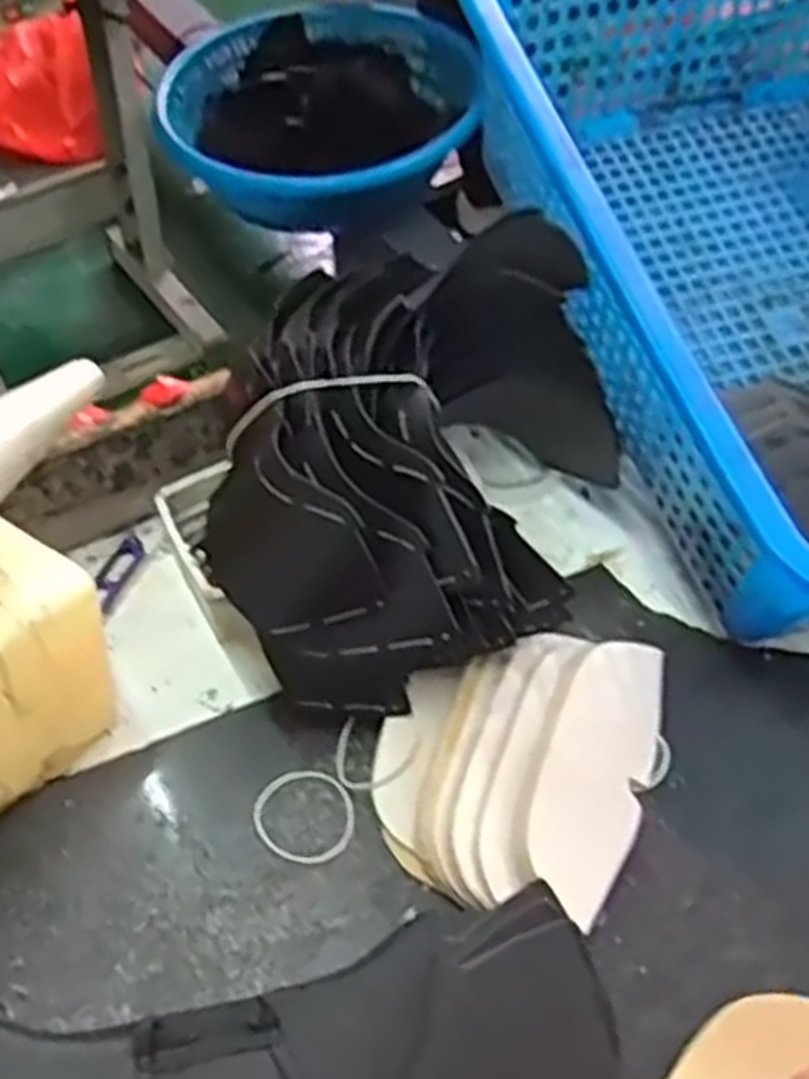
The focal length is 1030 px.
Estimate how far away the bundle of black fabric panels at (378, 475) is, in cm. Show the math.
Edge pixels: (403, 255), (403, 713)
Physical span ≈ 25.9 cm
Span in pixels = 713 - 255 = 458 px
Distance from the camera = focal length · physical span / span in pixels = 1030 · 25.9 / 458 = 58.2 cm
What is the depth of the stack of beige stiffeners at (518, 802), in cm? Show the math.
Edge pixels: (582, 639), (582, 931)
Physical span ≈ 15.2 cm
Span in pixels = 931 - 639 = 292 px
Distance from the camera = focal length · physical span / span in pixels = 1030 · 15.2 / 292 = 53.6 cm
